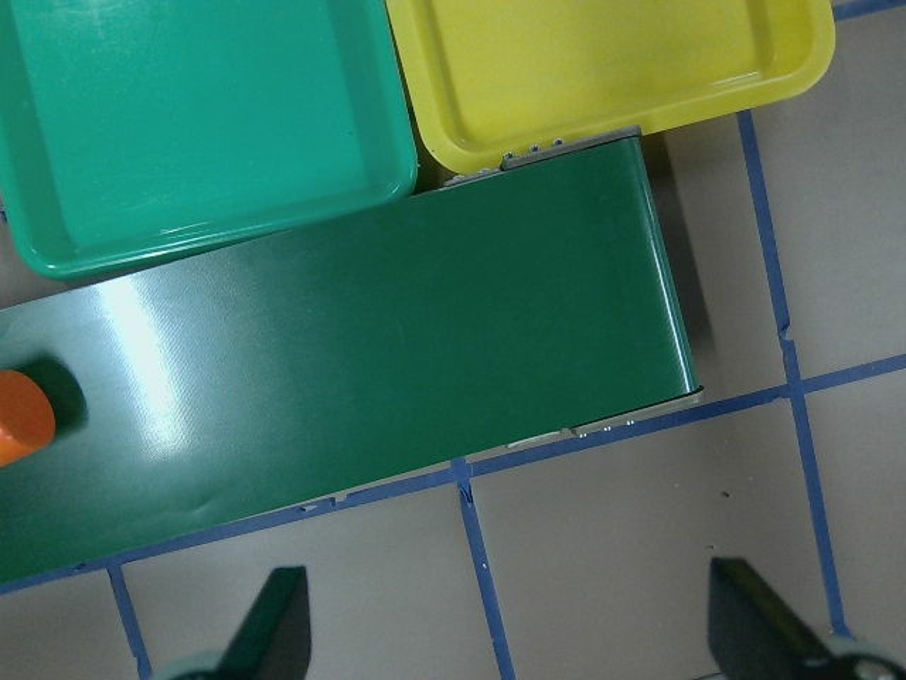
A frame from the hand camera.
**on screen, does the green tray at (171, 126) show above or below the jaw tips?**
In the frame, the green tray at (171, 126) is above the jaw tips.

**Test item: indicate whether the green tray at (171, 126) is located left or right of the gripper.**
The answer is left.

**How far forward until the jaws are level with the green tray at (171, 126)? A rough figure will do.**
The green tray at (171, 126): 280 millimeters.

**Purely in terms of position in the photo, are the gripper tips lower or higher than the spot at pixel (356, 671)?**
In the photo, the gripper tips appear higher than the spot at pixel (356, 671).

